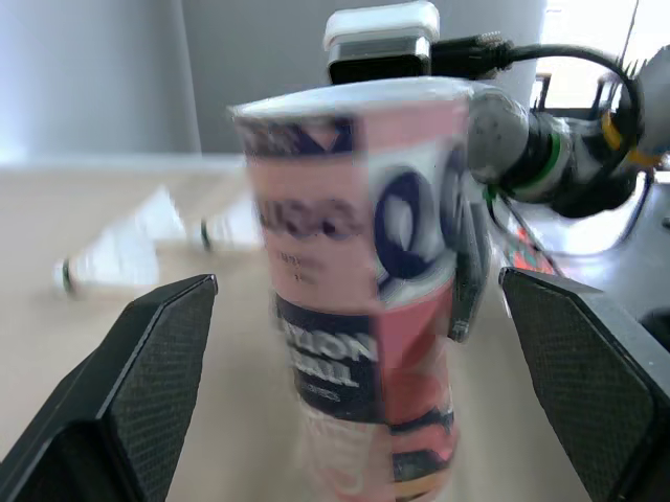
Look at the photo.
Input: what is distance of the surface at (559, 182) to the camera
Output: 302 mm
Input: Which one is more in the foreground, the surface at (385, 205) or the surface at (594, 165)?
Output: The surface at (385, 205)
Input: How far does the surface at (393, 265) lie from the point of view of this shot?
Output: 103 mm
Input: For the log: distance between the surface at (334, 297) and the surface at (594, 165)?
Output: 277 mm
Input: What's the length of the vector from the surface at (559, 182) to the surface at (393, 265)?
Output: 256 mm
